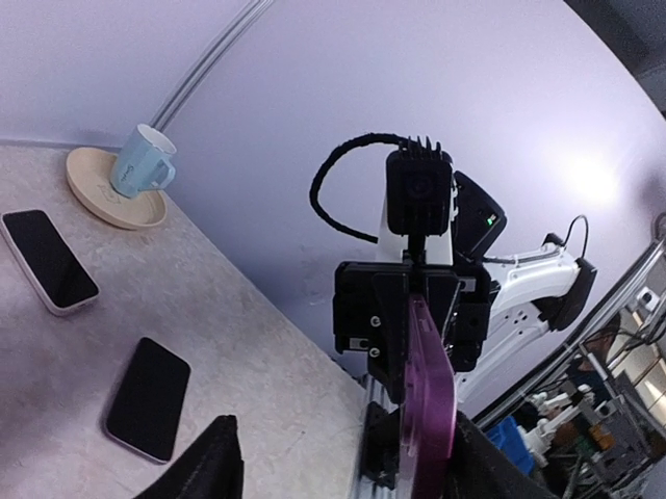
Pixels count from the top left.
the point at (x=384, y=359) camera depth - 21.7 centimeters.
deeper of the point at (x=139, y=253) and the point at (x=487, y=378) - The point at (x=487, y=378).
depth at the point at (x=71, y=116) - 51.2 centimeters.
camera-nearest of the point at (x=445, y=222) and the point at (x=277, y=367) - The point at (x=445, y=222).
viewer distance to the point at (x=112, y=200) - 52.1 centimeters.
